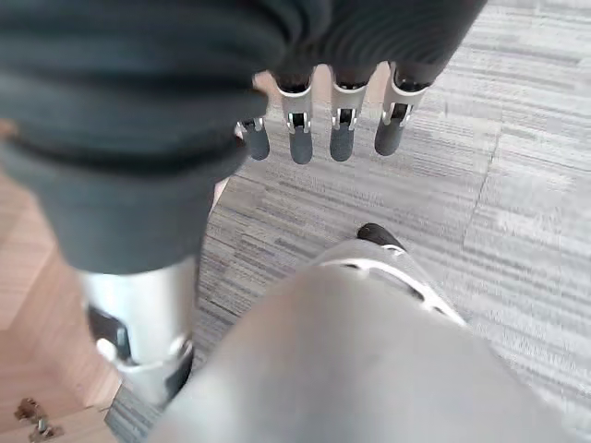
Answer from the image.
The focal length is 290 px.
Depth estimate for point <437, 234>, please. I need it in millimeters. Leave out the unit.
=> 569
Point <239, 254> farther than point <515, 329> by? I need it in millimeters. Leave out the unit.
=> 183
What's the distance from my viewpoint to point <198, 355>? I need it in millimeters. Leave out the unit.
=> 595
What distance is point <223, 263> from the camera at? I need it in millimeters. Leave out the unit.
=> 672
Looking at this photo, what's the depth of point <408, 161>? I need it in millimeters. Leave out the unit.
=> 626
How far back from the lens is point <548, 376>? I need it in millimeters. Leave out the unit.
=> 453
